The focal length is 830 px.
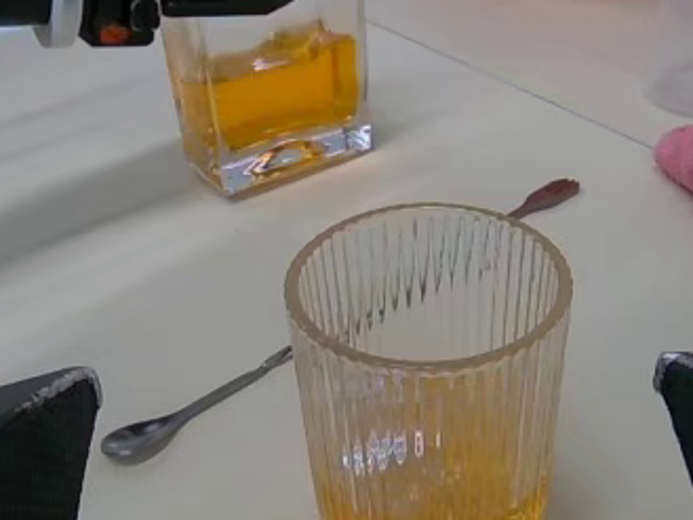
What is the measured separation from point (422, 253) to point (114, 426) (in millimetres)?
136

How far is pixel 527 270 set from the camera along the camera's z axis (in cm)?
21.4

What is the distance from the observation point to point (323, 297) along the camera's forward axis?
218 millimetres

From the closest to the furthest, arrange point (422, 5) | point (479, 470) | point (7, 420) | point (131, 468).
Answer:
point (7, 420)
point (479, 470)
point (131, 468)
point (422, 5)

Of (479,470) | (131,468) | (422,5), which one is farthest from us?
(422,5)

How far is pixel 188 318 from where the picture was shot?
0.346m

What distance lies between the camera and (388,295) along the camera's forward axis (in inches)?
9.27

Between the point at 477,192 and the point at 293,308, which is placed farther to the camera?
the point at 477,192

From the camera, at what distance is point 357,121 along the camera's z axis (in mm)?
445

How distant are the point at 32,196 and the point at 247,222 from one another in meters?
0.125

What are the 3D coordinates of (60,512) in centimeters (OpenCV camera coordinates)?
(-3.0, 2.7, 8.5)

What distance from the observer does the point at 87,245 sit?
40.1cm

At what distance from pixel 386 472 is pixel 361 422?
15 millimetres

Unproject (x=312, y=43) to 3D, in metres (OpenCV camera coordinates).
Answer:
(-0.016, -0.104, 0.411)

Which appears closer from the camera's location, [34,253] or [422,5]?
[34,253]

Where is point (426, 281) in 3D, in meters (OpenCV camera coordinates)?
(0.022, 0.006, 0.235)

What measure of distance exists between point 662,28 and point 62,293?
0.337 meters

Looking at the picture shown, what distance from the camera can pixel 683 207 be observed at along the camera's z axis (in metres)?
0.386

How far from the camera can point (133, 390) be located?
311mm

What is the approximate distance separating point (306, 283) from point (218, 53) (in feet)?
0.714

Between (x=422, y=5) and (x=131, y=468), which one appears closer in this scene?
(x=131, y=468)

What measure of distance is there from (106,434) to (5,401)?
0.744 feet

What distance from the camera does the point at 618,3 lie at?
23.81 inches
